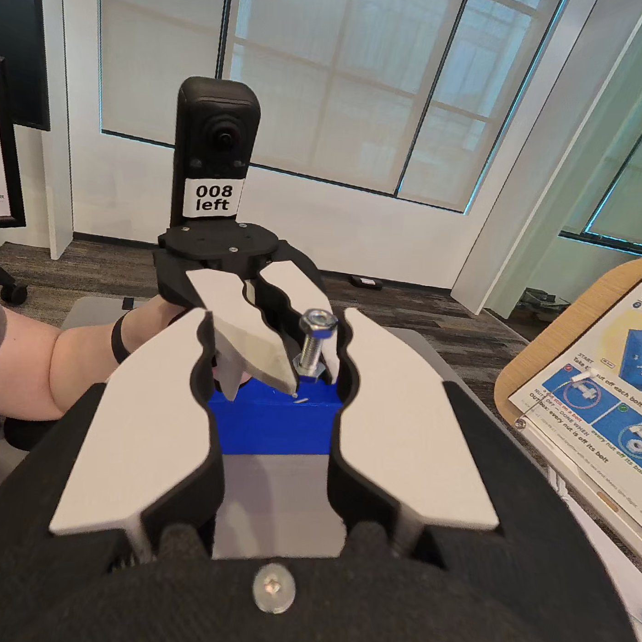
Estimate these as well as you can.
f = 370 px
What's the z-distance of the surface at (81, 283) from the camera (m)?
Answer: Around 2.06m.
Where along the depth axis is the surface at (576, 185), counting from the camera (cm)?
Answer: Around 320cm.
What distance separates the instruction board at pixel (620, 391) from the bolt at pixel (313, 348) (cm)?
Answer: Around 40cm.
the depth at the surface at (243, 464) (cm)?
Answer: Around 45cm.
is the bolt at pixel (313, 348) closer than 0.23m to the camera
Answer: Yes.
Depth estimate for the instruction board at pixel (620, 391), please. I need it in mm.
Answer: Around 408mm.
